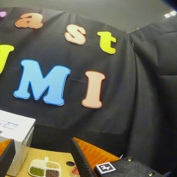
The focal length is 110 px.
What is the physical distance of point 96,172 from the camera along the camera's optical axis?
0.228ft

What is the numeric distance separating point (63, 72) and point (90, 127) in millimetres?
485

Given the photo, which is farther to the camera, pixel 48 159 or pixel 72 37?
pixel 72 37

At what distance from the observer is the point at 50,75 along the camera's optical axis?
70.0 centimetres

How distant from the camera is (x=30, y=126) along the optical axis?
38.2 cm

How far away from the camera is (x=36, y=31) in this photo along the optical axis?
694mm

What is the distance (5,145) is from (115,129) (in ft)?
2.799

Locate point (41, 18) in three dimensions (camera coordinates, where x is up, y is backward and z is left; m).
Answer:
(0.691, -0.725, 0.323)

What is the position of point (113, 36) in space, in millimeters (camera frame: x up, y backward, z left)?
(543, -959, -288)

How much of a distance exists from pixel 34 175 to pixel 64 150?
42.5 centimetres

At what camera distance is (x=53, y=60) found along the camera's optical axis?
2.368ft

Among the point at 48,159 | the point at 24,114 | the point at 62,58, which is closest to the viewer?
the point at 48,159

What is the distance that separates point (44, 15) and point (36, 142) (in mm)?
1175

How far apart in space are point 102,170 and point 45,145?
29.74 inches

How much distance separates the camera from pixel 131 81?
90.1cm

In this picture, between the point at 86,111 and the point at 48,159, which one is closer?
the point at 48,159

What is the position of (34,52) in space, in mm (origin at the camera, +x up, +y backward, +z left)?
(294, -673, 354)

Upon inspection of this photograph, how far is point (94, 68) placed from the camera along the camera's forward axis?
2.724 ft

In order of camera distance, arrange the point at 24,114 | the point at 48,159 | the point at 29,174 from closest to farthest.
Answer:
the point at 29,174
the point at 48,159
the point at 24,114

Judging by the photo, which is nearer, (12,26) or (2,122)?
(2,122)

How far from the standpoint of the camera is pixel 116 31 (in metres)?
0.995

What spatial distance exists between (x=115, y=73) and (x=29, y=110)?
0.712 meters

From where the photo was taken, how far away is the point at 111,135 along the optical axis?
0.811 metres
